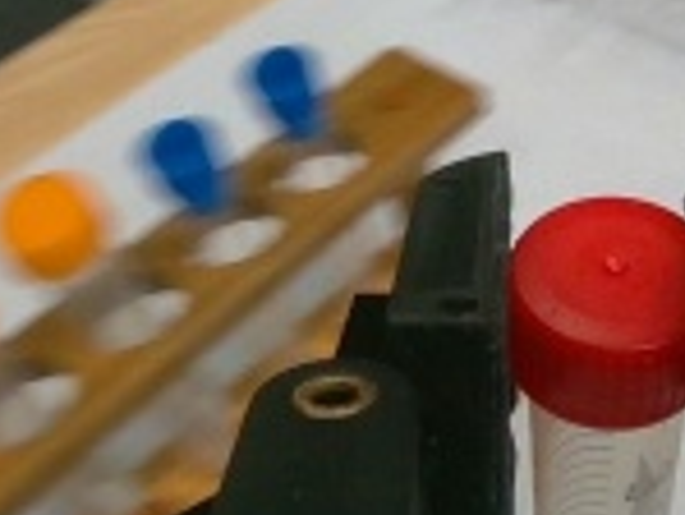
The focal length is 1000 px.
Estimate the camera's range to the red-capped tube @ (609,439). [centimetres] 8.9 centimeters
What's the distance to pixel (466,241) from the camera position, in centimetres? 8.6 centimeters
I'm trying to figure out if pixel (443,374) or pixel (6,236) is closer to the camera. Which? Pixel (443,374)
